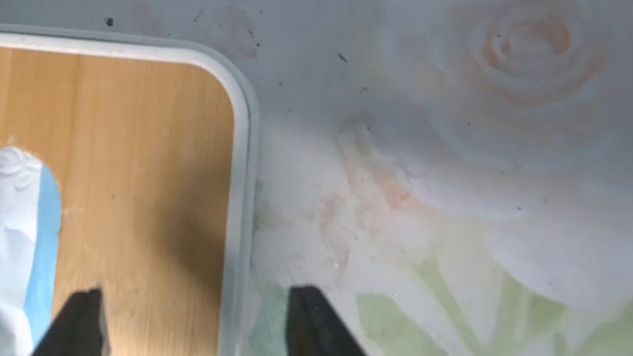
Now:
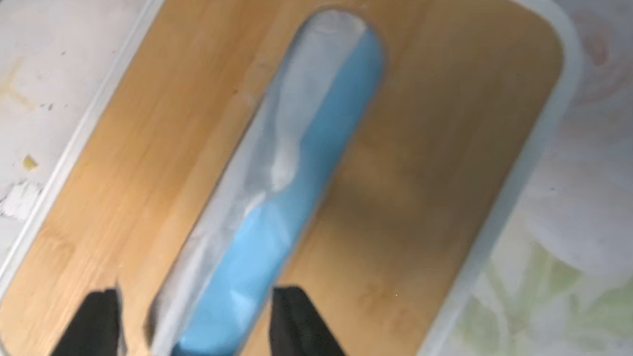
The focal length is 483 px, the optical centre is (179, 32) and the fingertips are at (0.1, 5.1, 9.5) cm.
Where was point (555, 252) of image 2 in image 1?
[530, 285]
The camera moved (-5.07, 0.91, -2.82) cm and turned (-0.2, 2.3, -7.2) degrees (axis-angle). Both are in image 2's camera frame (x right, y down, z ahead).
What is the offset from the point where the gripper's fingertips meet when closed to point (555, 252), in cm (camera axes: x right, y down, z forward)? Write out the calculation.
Match in image 1: (530, 285)
Lens distortion: small
Without the rotation = (530, 285) rotated by (0.2, -2.3, 7.2) degrees = (468, 316)
Parallax in x = 468 - 555 = -87 px
Pixels from centre = 468 - 179 = 289 px
Depth = (focal length * move right - pixels from centre * move ahead) / parallax = (483 * (-5.07) - 289 * (-2.82)) / (-87) = (-2448.81 - (-814.98)) / (-87) = -1633.83 / (-87) = 18.8 cm
Right of the camera ~ 14.6 cm
Down from the camera ~ 8.1 cm
From the fingertips = (right, down, depth) - fingertips = (14.6, 8.1, 18.8) - (0.1, 5.1, 9.5) = (14.5, 3.0, 9.3) cm
Would closing now pinch that exact spot? no
